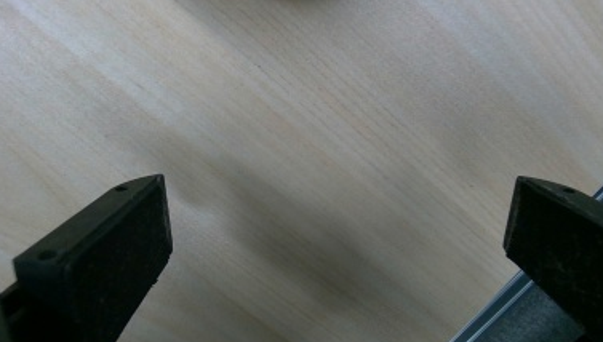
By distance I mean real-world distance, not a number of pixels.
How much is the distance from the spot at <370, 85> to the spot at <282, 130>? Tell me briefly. ~3.2 centimetres
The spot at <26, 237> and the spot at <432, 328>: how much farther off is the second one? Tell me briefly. Something like 2.0 centimetres.
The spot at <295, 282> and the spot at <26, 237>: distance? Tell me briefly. Best guess: 9.3 centimetres.
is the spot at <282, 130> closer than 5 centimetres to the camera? nope
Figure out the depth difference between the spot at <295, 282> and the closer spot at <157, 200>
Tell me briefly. That's about 4.5 centimetres.
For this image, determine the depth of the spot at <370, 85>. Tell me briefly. Maybe 11.3 centimetres.
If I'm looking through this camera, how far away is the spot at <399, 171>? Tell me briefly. It's 12.1 centimetres away.
